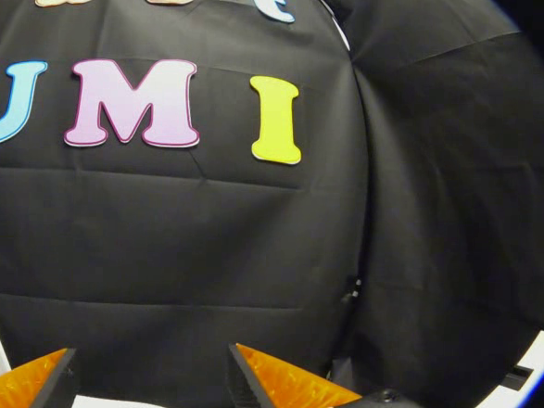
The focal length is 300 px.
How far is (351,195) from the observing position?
1011mm

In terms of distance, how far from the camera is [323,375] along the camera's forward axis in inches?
37.51

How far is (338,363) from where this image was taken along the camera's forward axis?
95.2 cm

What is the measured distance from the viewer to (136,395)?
2.141 feet

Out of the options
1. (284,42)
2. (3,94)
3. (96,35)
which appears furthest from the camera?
(284,42)

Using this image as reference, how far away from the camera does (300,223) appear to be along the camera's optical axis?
91.4cm

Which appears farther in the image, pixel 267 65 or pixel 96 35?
pixel 267 65

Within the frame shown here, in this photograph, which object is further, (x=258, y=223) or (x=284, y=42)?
(x=284, y=42)

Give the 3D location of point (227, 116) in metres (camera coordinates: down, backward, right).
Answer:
(-0.289, -0.843, -0.113)

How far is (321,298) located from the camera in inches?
36.81

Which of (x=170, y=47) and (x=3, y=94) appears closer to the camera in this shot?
(x=3, y=94)

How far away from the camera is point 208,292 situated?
2.547 ft

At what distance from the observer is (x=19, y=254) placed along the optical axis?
1.817 feet

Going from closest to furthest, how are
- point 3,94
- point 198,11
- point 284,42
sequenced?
point 3,94, point 198,11, point 284,42

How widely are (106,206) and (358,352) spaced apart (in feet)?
3.136

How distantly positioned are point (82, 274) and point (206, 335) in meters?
0.394

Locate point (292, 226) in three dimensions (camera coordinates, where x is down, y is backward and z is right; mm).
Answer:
(74, -901, 62)

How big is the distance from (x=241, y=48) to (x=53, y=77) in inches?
23.78

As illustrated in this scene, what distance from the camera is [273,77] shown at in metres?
0.935

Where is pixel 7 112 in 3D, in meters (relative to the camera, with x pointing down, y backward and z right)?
(-0.321, -0.563, -0.679)

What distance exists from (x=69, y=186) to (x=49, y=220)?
114 mm

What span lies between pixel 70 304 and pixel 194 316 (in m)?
0.336

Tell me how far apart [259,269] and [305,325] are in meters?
0.281
